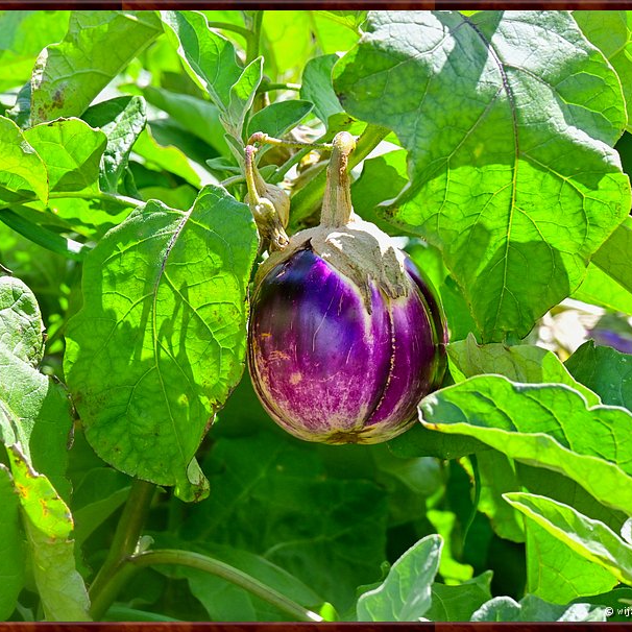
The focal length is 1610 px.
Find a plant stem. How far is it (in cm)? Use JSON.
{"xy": [226, 576], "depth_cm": 84.4}
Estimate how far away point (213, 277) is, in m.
0.783
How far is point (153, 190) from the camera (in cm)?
100.8
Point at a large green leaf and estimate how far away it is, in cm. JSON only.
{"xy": [496, 149], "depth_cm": 76.8}
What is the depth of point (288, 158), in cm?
91.5
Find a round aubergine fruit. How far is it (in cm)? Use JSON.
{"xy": [343, 329], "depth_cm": 76.7}
